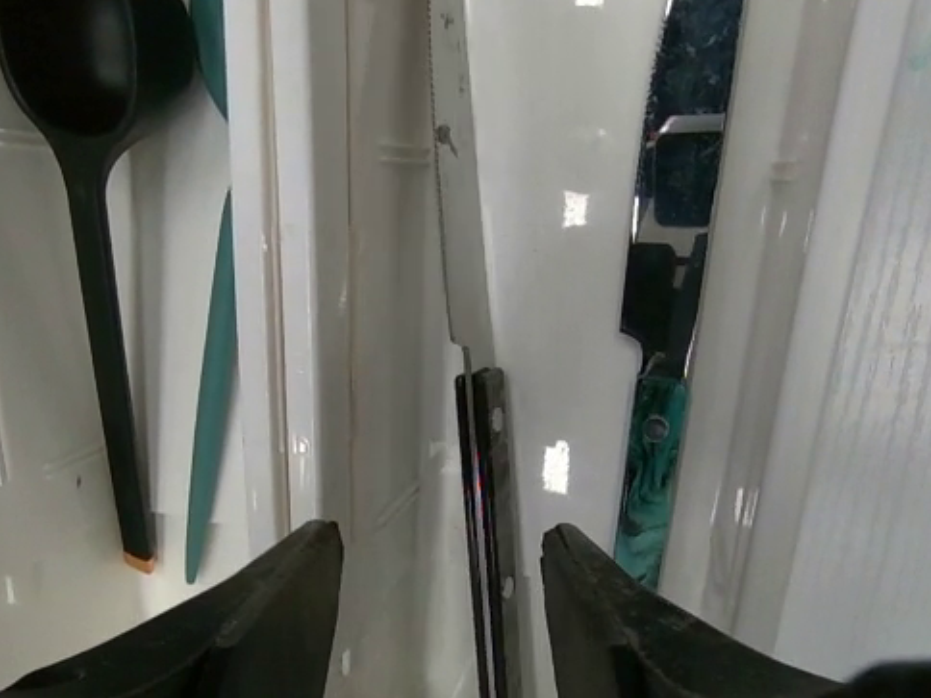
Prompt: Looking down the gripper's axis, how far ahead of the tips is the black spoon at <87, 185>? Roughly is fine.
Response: 8 cm in the pointing direction.

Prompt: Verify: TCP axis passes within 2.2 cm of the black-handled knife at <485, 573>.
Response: no

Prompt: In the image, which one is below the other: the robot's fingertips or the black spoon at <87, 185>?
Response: The robot's fingertips appear below the black spoon at <87, 185> in the image.

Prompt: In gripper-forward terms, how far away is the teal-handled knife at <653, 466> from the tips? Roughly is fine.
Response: Still 3 cm.

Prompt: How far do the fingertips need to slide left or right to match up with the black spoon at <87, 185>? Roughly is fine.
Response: 9 cm to the left, roughly.

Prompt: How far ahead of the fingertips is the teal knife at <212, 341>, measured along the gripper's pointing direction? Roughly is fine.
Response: Close to 7 cm.

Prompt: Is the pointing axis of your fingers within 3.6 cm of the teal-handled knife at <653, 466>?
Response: no

